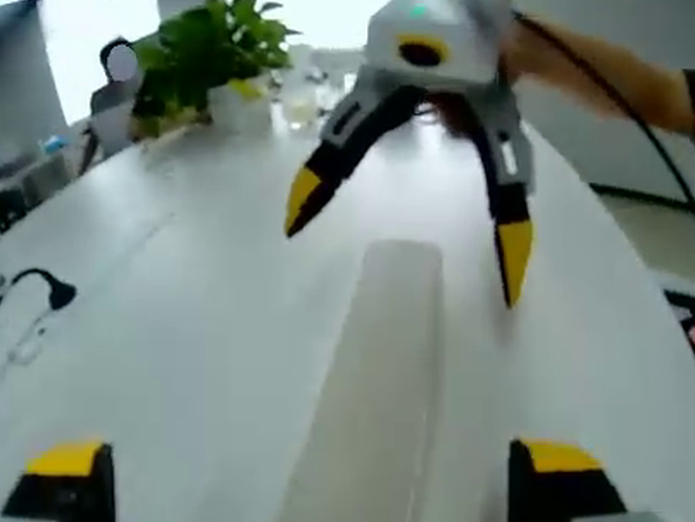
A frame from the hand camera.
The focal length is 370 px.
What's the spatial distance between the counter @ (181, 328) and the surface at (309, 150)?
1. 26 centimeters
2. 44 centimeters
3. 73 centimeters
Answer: 2
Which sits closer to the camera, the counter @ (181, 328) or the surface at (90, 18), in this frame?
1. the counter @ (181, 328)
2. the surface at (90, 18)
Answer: 1
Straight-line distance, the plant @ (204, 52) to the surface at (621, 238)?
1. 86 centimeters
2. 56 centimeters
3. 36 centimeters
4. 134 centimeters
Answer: 1
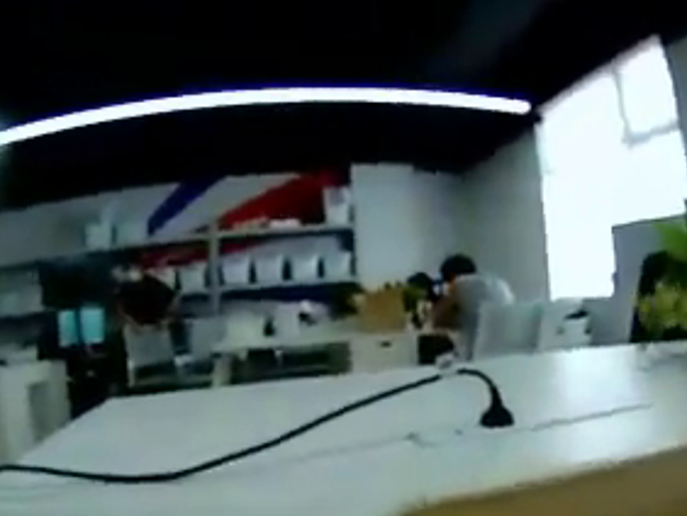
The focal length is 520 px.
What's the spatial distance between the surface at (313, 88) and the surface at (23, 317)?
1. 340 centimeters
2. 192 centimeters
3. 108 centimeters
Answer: 1
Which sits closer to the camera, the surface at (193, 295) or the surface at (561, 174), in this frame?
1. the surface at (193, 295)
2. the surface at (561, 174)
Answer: 2
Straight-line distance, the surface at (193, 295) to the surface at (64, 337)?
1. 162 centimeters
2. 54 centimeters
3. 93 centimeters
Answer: 1
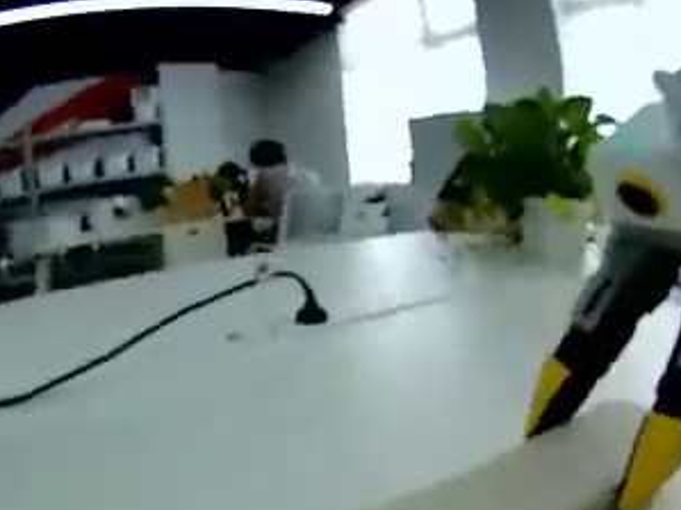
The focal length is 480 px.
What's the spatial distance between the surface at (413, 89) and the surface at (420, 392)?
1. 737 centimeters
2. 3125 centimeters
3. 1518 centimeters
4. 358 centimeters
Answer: 4
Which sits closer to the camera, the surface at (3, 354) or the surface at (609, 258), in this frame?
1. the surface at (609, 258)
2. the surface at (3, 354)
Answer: 1
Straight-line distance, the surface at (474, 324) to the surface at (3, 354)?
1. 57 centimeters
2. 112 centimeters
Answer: 1
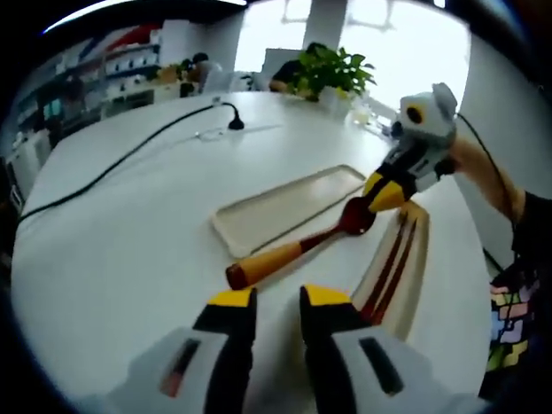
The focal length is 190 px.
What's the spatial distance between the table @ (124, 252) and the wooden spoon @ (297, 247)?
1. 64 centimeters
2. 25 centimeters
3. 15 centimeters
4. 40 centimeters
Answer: 3
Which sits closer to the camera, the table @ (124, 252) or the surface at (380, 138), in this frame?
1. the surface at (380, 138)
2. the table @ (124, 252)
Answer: 2
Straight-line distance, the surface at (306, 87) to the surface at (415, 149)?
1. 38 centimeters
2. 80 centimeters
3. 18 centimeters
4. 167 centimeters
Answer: 2
